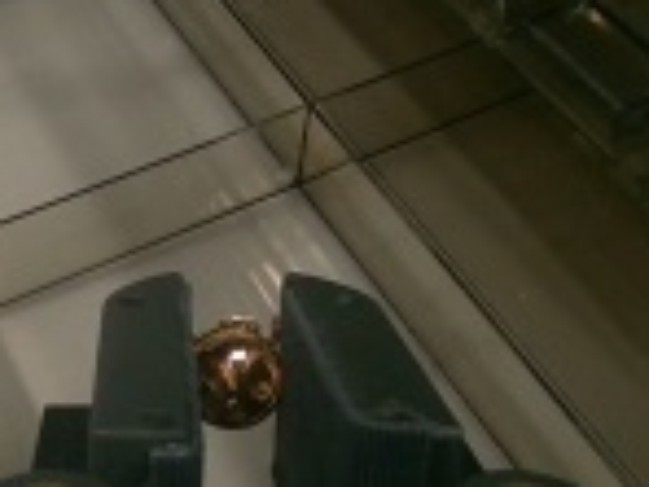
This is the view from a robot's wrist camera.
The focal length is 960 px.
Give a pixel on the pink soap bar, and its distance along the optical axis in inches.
I can't spot any pink soap bar.
the point at [124, 103] further from lens than the small round bead
yes
Tell me the distance between the point at [67, 72] and the point at [418, 440]. Reply in plain English.
Best guess: 4.9 in.
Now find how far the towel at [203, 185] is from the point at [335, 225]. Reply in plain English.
The camera can't see the towel from here.
